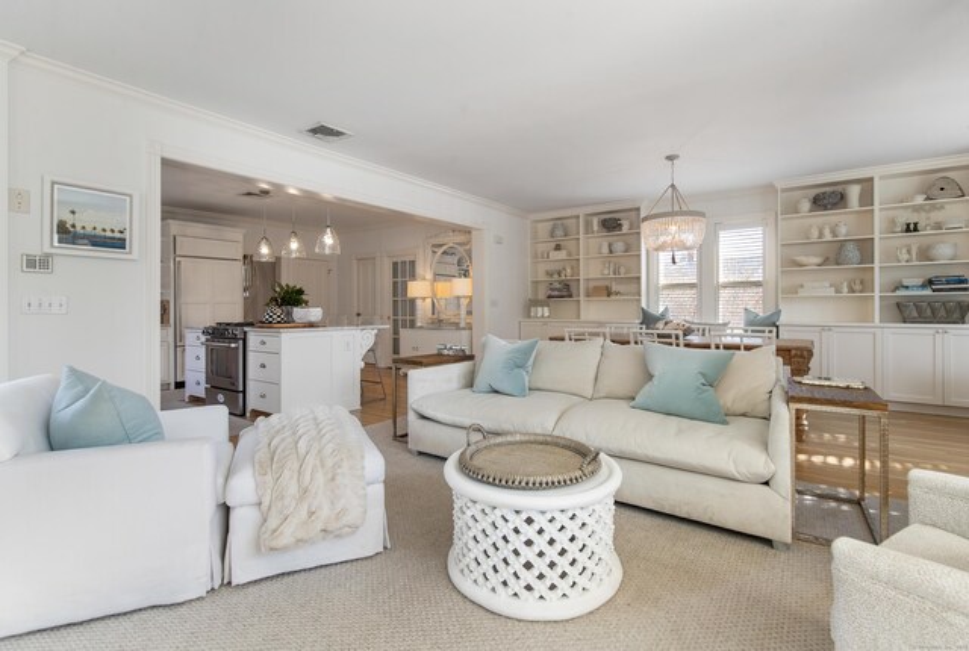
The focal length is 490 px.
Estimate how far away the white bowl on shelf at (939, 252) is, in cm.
473.4
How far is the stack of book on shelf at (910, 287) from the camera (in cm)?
485.9
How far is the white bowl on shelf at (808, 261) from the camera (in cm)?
532.4
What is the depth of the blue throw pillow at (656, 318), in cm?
496.5
